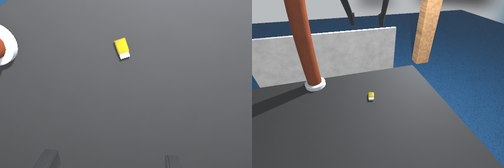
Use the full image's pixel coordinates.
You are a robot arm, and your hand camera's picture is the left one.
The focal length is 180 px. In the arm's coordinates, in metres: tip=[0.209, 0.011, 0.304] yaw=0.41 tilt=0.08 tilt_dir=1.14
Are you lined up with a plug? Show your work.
Plug: pixel (122, 48)
Where the gripper would land: (120, 52)
Error right in the image: about 0.004 m
Error up in the image: about 0.011 m
Image right, in the arm's axes = (cos(yaw), sin(yaw)) = (cos(0.41), sin(0.41)) = (0.917, 0.399)
Image up, in the arm's axes = (-sin(yaw), cos(yaw)) = (-0.399, 0.917)
Move = error right * image right + error up * image up = 0.004 * (0.917, 0.399) + 0.011 * (-0.399, 0.917) = (-0.001, 0.012) m
Goal = tip + move = (0.209, 0.011) + (-0.001, 0.012) = (0.208, 0.023) m
Length of the move = sqrt((-0.001)^2 + 0.012^2) = 0.012 m
Lined up (within 0.02 m)? 0.012 < 0.02, so yes
